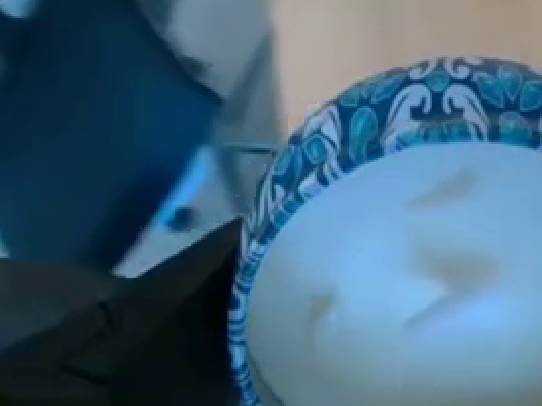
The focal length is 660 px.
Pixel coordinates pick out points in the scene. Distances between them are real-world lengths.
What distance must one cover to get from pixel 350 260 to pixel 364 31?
0.655 ft

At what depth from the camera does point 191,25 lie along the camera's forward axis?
178.6 centimetres

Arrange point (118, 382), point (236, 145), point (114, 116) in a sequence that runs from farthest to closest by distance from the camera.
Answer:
point (236, 145)
point (114, 116)
point (118, 382)

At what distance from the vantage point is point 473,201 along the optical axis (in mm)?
75

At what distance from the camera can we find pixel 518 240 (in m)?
0.076

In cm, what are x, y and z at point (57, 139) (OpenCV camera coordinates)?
(-35.6, -11.3, 121.0)

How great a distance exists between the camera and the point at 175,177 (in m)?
1.120

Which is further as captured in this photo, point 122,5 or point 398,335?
point 122,5

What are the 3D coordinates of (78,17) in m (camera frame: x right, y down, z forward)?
(-0.325, -0.322, 1.190)

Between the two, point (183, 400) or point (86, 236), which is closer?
point (183, 400)

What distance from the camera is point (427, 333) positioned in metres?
0.084

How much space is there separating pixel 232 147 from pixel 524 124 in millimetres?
1391

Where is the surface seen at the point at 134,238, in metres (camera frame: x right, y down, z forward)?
(-0.218, 0.056, 1.171)

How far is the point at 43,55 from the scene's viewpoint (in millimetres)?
1257

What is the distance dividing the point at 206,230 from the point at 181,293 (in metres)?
1.607

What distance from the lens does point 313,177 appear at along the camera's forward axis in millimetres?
73

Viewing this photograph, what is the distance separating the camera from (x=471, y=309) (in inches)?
3.18

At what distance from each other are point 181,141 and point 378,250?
1012 mm

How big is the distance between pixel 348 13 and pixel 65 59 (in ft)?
3.370

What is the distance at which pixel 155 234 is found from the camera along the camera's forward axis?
5.923ft

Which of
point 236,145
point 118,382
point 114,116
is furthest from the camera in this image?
point 236,145

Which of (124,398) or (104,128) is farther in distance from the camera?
(104,128)
